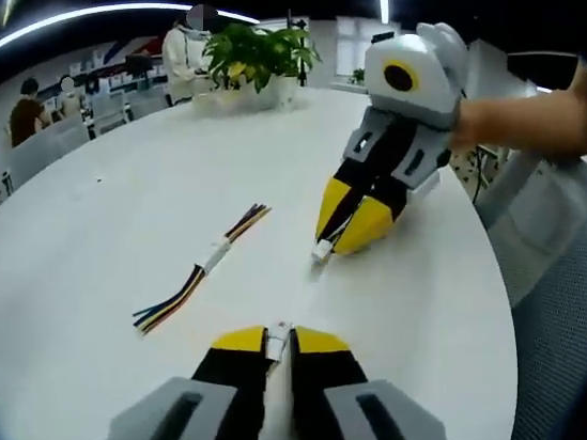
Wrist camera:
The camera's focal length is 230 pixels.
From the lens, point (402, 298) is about 14.5 centimeters away.
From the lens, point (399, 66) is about 11.8 centimeters away.
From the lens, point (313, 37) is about 414.5 centimeters away.
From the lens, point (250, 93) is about 62.0 centimeters away.
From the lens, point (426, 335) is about 11.9 centimeters away.
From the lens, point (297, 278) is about 16.0 centimeters away.
